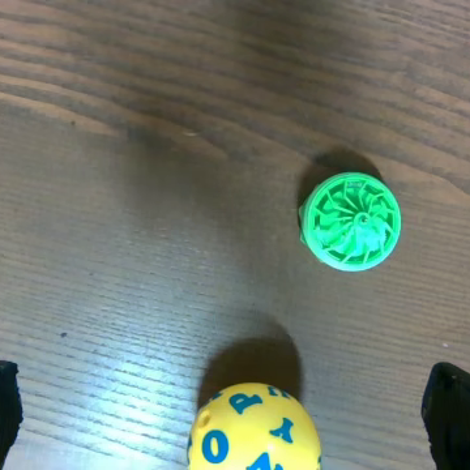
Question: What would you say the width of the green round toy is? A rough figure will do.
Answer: about 0.05 m

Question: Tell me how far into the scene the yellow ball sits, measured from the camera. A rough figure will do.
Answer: about 0.19 m

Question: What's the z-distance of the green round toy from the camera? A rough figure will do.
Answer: about 0.22 m

